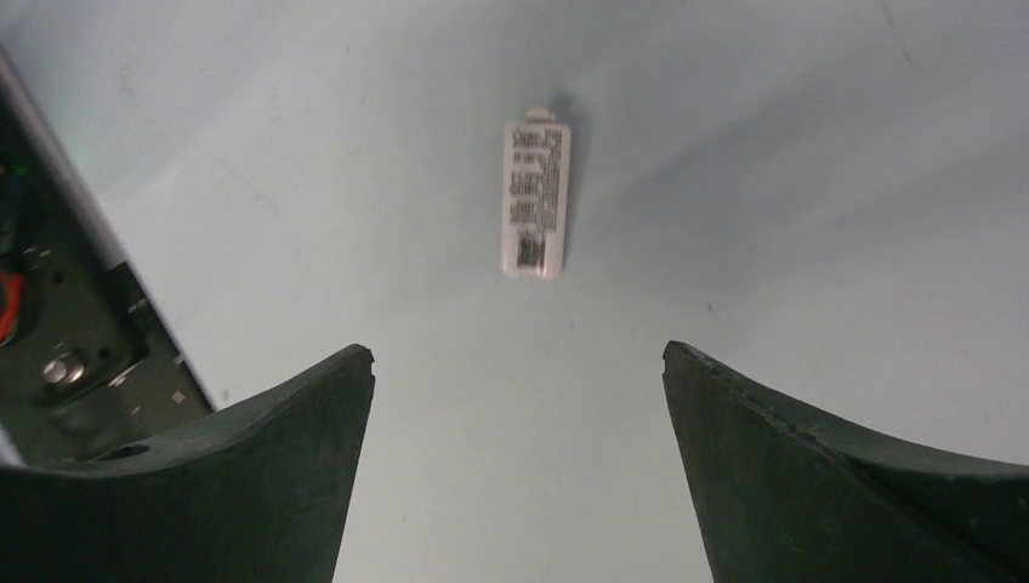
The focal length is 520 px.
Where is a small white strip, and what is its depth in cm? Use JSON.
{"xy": [534, 198], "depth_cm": 19.7}
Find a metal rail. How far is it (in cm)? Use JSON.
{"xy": [87, 209], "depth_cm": 23.7}
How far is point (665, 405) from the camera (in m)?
0.201
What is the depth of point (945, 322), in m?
0.177
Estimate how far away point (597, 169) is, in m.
0.191
